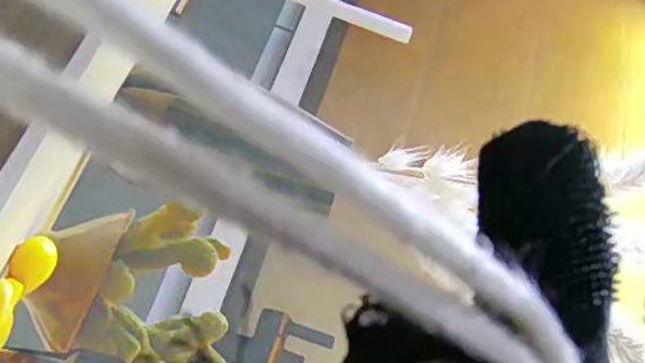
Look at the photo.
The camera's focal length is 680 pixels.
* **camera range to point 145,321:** 44cm
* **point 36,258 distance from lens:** 45cm
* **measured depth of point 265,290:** 49cm
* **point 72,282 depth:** 45cm
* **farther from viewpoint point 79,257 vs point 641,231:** Point 641,231
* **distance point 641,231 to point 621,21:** 25cm
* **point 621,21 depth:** 76cm
